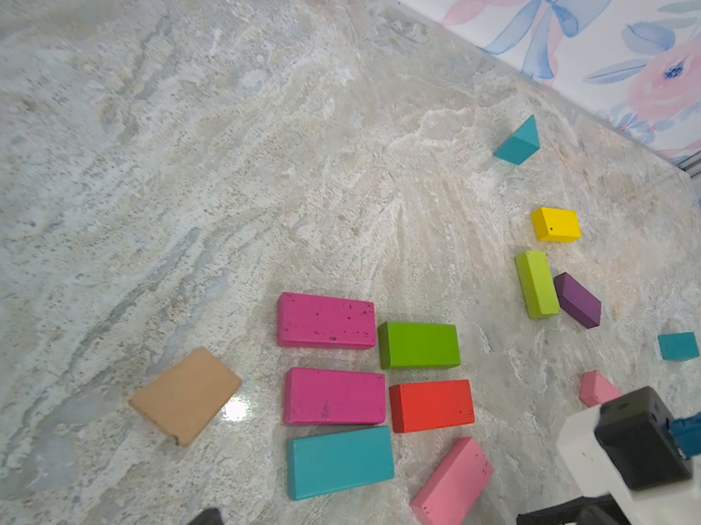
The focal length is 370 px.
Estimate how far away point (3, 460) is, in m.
0.152
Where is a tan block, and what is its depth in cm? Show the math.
Position in the image: (187, 394)
Edge pixels: (163, 372), (214, 417)
Size in the image = √((214 − 163)² + (417 − 372)²) = 68 px
Real size ≈ 3.0 cm
Depth = focal length × real size / size in the image = 370 × 3.0 / 68 = 16.3 cm
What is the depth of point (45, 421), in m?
0.162
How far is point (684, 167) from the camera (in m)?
0.722
